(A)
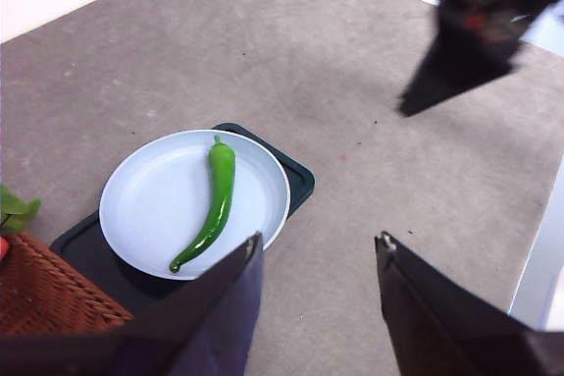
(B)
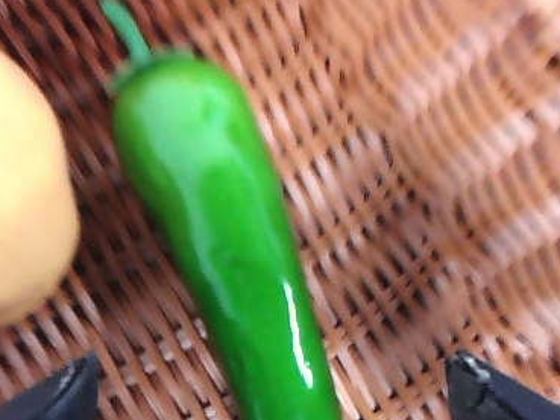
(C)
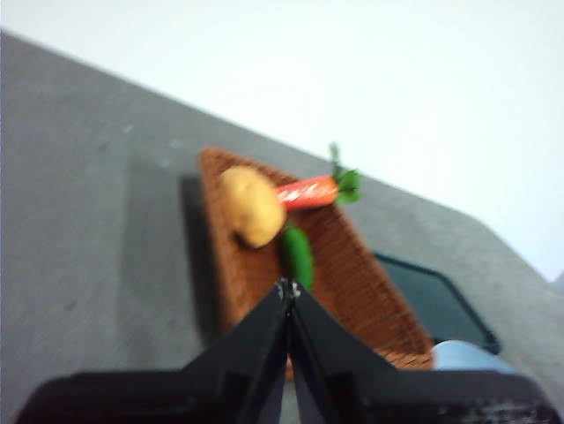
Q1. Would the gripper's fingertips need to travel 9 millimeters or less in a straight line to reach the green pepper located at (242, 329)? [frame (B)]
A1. nope

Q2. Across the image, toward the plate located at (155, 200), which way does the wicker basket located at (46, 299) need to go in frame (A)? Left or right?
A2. right

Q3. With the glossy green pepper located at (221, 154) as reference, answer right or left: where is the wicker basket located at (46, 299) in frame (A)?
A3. left

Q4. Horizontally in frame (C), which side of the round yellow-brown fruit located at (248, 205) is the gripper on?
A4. right

